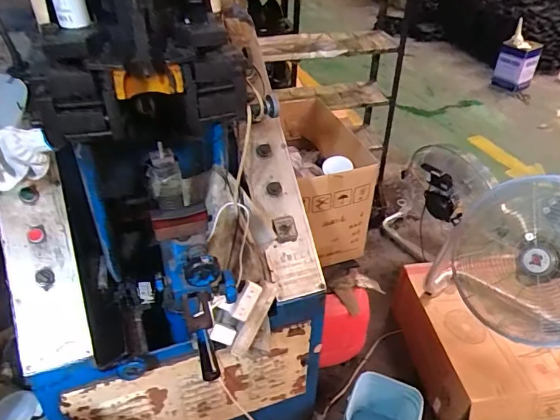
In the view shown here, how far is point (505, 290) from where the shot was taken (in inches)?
58.86

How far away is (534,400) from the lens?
4.331 ft

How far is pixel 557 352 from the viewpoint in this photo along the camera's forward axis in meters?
1.446

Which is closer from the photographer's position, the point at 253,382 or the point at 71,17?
the point at 71,17

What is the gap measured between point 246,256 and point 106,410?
45.9 cm

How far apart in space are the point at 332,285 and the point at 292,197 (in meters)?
0.525

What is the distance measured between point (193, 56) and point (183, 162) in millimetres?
384

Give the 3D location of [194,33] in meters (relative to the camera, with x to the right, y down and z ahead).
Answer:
(-0.151, -0.312, 0.834)

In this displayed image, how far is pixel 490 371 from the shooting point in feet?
4.572

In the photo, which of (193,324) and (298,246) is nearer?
(193,324)

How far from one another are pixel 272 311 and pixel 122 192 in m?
0.498

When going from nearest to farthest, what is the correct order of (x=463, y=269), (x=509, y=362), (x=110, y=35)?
(x=110, y=35), (x=509, y=362), (x=463, y=269)

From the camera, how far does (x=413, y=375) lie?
1613 mm

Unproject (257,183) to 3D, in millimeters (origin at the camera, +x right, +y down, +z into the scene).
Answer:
(-53, -63, 1126)

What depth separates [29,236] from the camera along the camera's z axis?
967mm

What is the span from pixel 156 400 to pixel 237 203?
49.3cm

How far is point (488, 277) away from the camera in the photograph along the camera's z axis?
5.307ft

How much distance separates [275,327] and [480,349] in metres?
0.773

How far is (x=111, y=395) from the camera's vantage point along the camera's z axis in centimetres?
101.0

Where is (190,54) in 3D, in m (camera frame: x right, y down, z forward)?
(-0.160, -0.279, 0.846)

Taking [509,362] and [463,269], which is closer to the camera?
[509,362]

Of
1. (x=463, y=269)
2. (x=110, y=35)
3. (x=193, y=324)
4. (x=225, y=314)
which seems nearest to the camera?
(x=193, y=324)

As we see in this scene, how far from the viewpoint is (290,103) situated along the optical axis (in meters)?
1.877
